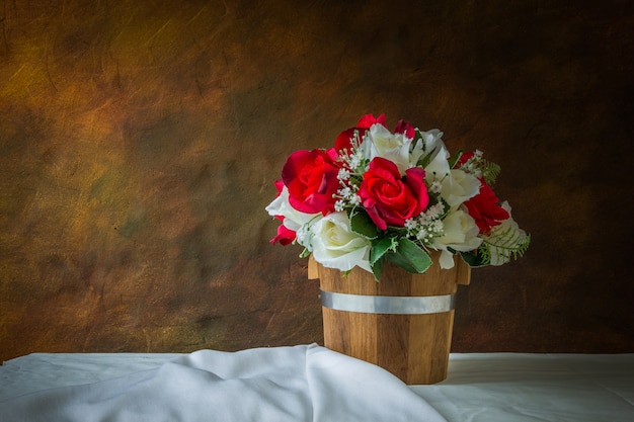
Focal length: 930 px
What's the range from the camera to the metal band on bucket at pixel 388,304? 1.096 m
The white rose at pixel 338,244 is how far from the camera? 1.069 m
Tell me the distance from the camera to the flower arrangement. 1.045 m
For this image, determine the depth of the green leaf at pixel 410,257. 1.054 m
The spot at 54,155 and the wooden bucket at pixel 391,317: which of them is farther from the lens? The spot at 54,155
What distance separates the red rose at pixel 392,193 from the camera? 1.053 m
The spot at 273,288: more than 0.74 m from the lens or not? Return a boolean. True
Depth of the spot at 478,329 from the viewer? 1.428 m
